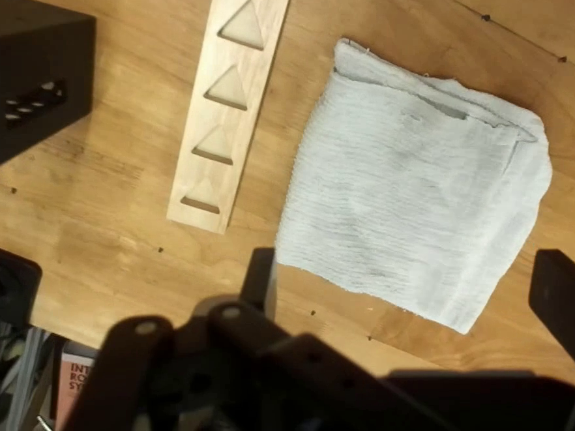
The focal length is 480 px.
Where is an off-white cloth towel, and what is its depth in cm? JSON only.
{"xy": [422, 177], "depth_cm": 40.6}
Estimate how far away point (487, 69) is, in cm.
37.0
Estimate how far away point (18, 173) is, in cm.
42.4
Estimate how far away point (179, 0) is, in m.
0.356
